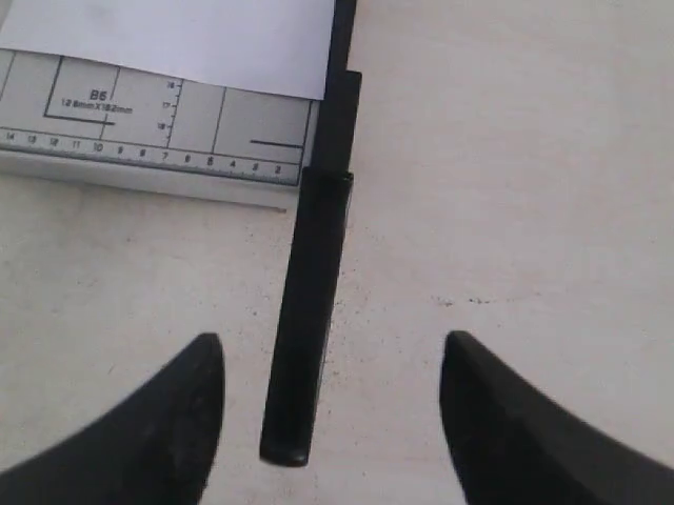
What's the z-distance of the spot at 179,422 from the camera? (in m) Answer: 0.088 m
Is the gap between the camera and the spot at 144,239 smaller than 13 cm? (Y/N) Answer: N
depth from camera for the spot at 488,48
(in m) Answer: 0.280 m
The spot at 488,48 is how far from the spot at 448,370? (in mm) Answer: 219 mm
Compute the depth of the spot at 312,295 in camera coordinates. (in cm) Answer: 18.3 cm
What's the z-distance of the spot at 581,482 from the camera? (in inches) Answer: 2.5 in
